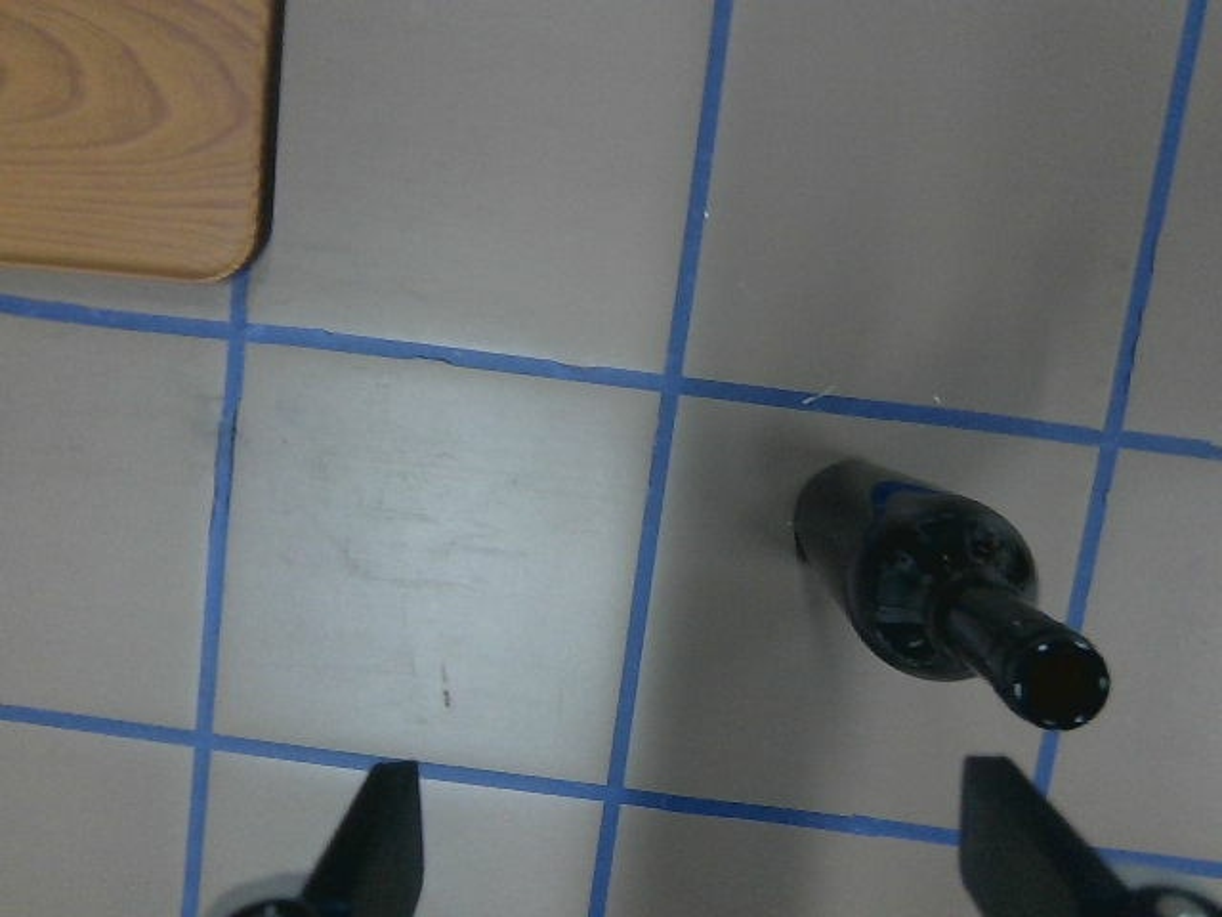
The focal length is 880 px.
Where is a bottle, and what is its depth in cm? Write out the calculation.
Pixel: (930, 574)
Opposite edges: (921, 674), (988, 509)
Span in the image = √((988 − 921)² + (674 − 509)²) = 178 px
Real span ≈ 6.7 cm
Distance = focal length × real span ÷ span in the image = 880 × 6.7 ÷ 178 = 33.1 cm
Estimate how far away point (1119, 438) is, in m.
0.478
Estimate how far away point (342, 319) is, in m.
0.483
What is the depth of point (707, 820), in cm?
50.9
